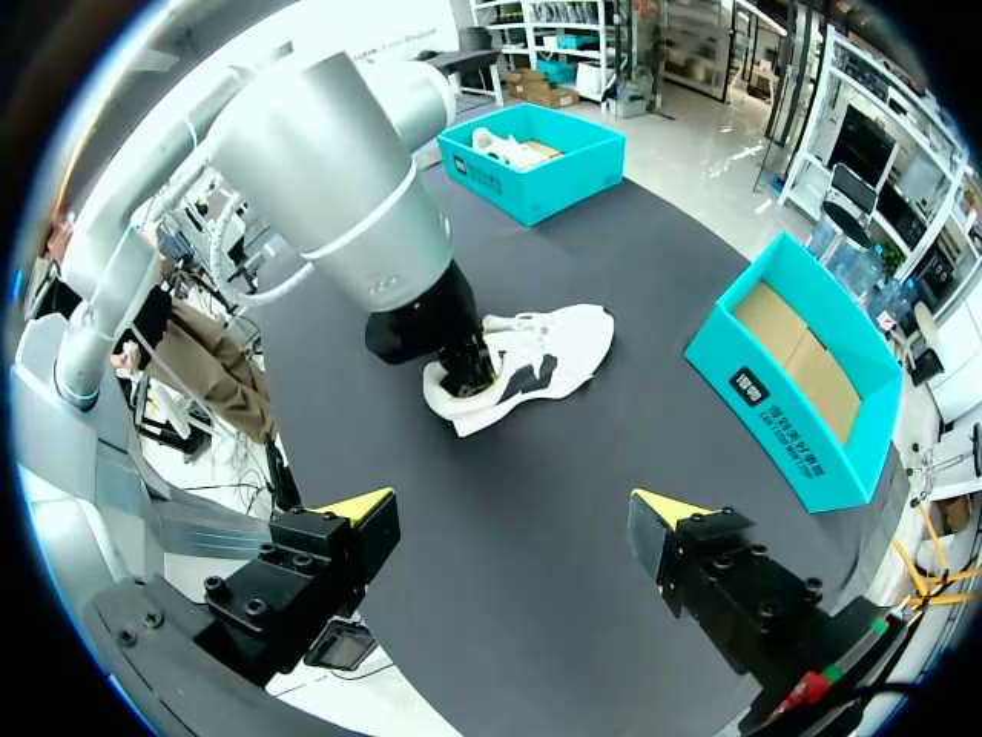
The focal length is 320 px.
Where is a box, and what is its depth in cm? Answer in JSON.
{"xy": [792, 353], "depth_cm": 42.8}
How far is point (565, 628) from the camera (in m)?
0.333
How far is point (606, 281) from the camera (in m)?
0.541
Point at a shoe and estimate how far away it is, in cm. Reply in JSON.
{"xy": [547, 353], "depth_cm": 42.6}
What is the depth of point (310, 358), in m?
0.567
